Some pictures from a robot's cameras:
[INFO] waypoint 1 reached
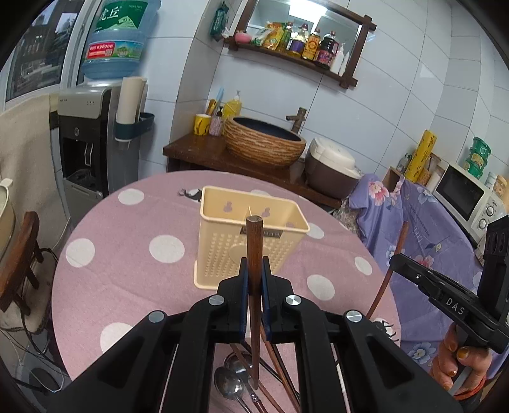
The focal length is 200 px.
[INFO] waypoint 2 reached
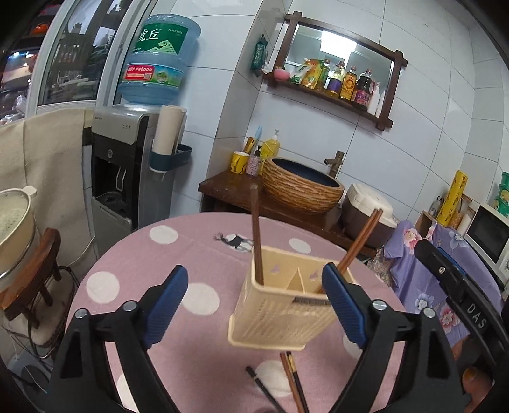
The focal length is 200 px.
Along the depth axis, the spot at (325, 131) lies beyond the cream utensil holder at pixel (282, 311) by 76.8 cm.
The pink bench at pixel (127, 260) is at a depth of 31.9 cm.
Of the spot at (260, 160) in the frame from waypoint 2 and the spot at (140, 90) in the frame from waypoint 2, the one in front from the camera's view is the spot at (140, 90) in the frame from waypoint 2.
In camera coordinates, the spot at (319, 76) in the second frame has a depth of 78.7 cm.
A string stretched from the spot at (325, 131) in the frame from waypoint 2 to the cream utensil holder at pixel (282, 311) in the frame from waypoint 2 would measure 102.1 cm.
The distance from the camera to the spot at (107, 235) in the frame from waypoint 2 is 72.4 cm.
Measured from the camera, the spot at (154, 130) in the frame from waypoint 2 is 56.7 cm away.
